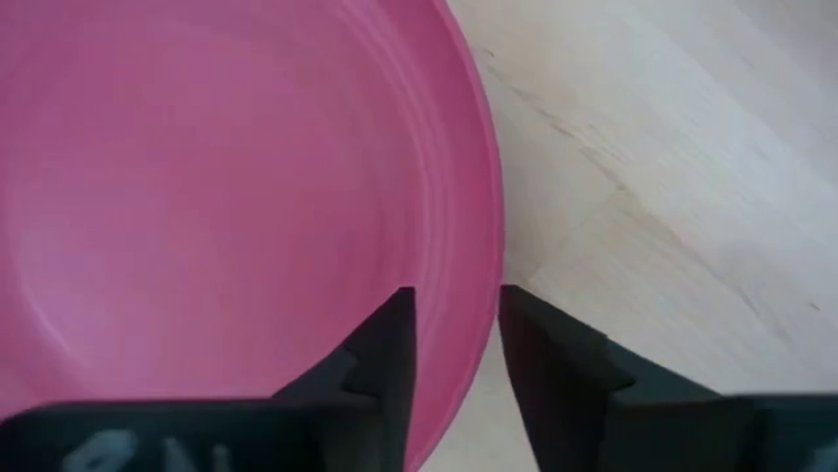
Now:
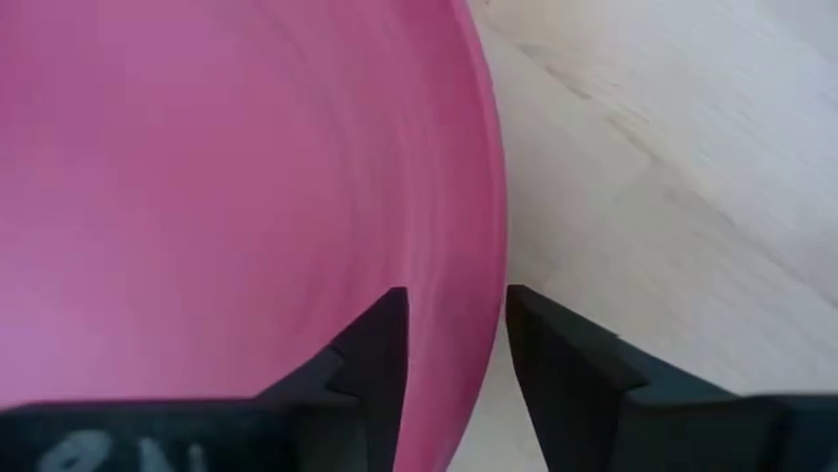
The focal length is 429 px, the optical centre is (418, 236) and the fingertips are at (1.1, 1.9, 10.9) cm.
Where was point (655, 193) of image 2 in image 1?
[619, 212]
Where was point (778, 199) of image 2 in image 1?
[710, 219]
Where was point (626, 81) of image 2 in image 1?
[599, 124]
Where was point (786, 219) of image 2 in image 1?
[713, 233]
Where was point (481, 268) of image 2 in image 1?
[482, 266]
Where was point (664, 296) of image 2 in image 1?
[623, 293]
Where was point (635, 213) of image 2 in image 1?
[603, 227]
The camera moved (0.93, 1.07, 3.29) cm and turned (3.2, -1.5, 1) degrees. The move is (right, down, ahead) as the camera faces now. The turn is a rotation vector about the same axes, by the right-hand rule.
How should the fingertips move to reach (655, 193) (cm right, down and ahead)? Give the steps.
In image 1: (619, 212)
Lens distortion: small
Corrected for the turn = (619, 212) rotated by (-3.2, 1.5, -1) degrees = (632, 232)
Shift in y = 232 − 193 = 39 px
Pixels from centre = 232 − 236 = -4 px
Depth = (focal length × move down − pixels from centre × move ahead) ÷ shift = (429 × 1.07 − (-4) × 3.29) ÷ 39 = (459.03 − (-13.16)) ÷ 39 = 472.19 ÷ 39 = 12.1 cm
Right of the camera = (x − centre x) × depth ÷ focal length = (655 − 418) × 12.1 ÷ 429 = 6.7 cm
Down from the camera = (y − centre y) × depth ÷ focal length = (193 − 236) × 12.1 ÷ 429 = -1.2 cm
Offset = (right, down, depth) − fingertips = (6.7, -1.2, 12.1) − (1.1, 1.9, 10.9) = (5.6, -3.1, 1.2) cm
Between the fingers? no
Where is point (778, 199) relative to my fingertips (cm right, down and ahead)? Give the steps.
In image 1: (710, 219)
Lens distortion: small
Corrected for the turn = (710, 219) rotated by (-3.2, 1.5, -1) degrees = (726, 238)
Shift in x = 726 − 778 = -52 px
Pixels from centre = 726 − 418 = 308 px
Depth = (focal length × move right − pixels from centre × move ahead) ÷ shift = (429 × 0.93 − 308 × 3.29) ÷ (-52) = (398.97 − 1013.32) ÷ (-52) = -614.35 ÷ (-52) = 11.8 cm
Right of the camera ≈ 10.1 cm
Down from the camera ≈ -1.0 cm
Offset = (right, down, depth) − fingertips = (10.1, -1.0, 11.8) − (1.1, 1.9, 10.9) = (9.0, -2.9, 0.9) cm
Between the fingers? no
